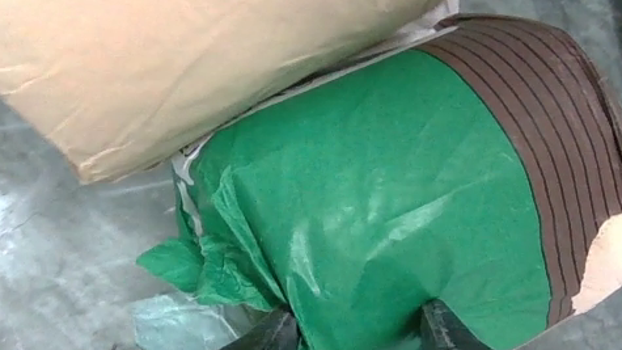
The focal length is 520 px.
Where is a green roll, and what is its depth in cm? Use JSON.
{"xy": [390, 207], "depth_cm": 12.7}
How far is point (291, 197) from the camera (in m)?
0.125
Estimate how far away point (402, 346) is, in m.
0.142
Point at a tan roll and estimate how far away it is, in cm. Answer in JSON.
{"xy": [194, 24], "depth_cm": 10.6}
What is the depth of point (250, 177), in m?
0.125
